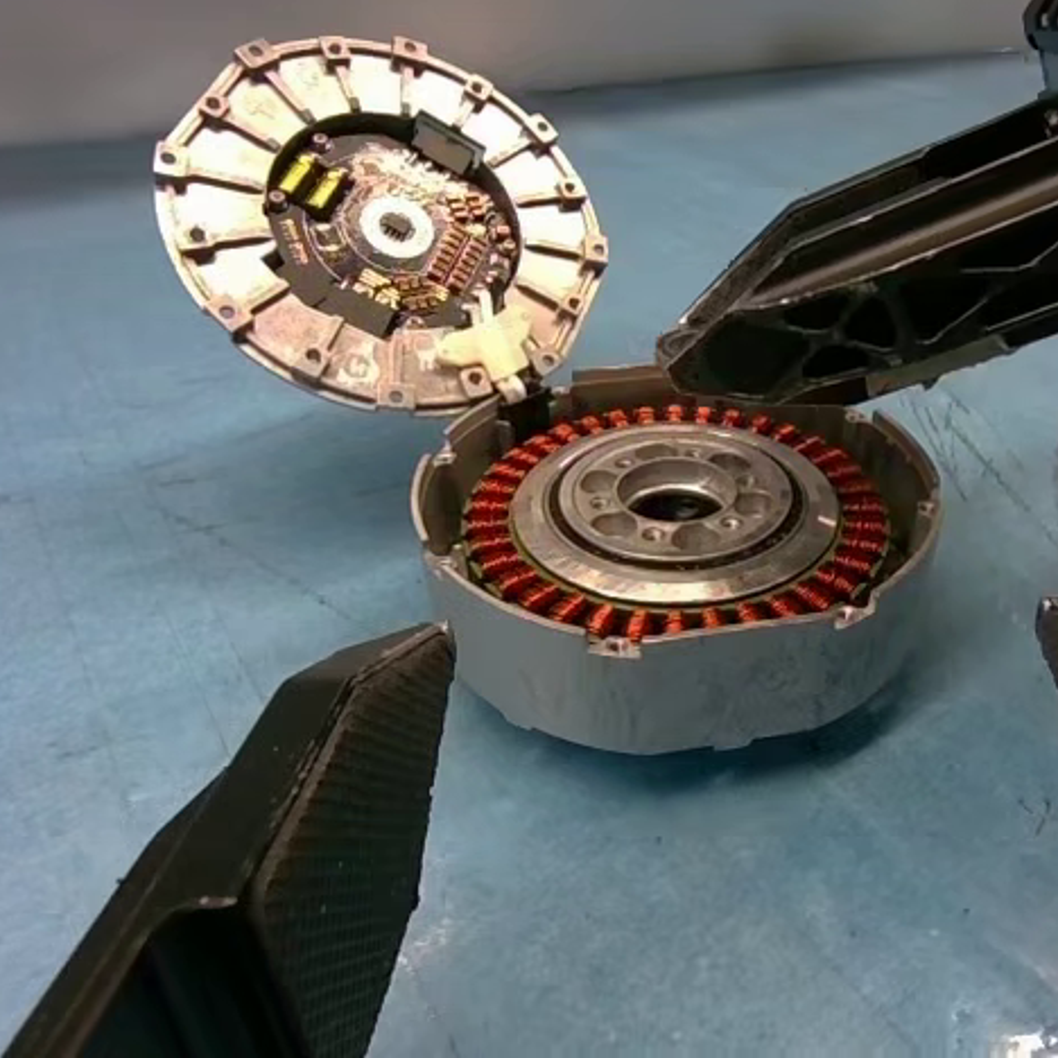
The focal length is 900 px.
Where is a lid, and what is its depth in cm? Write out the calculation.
Pixel: (374, 220)
Opposite edges: (196, 101), (566, 353)
Span in the image = √((566 − 196)² + (353 − 101)²) = 448 px
Real span ≈ 8.5 cm
Distance = focal length × real span / span in the image = 900 × 8.5 / 448 = 17.1 cm
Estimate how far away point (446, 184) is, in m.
0.20
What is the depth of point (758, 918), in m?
0.13
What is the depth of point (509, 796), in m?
0.15
